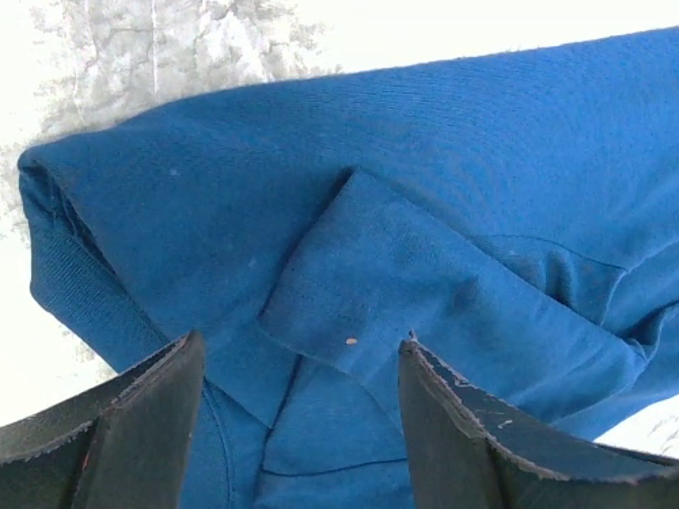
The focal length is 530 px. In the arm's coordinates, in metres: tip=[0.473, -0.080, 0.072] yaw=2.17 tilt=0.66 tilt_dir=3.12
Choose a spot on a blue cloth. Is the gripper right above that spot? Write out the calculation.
Blue cloth: pixel (541, 211)
Where the gripper would land: (248, 293)
Offset right in the image ≈ 0.134 m
Offset up in the image ≈ 0.019 m
Image right, in the arm's axes = (cos(yaw), sin(yaw)) = (cos(2.17), sin(2.17)) = (-0.564, 0.826)
Image up, in the arm's axes = (-sin(yaw), cos(yaw)) = (-0.826, -0.564)
Move = offset right × image right + offset up × image up = 0.134 × (-0.564, 0.826) + 0.019 × (-0.826, -0.564) = (-0.091, 0.100) m
Target = tip + move = (0.473, -0.080) + (-0.091, 0.100) = (0.382, 0.020) m
Length of the move = √((-0.091)² + 0.100²) = 0.135 m
Lined up (within 0.02 m)? 0.135 ≥ 0.02, so no
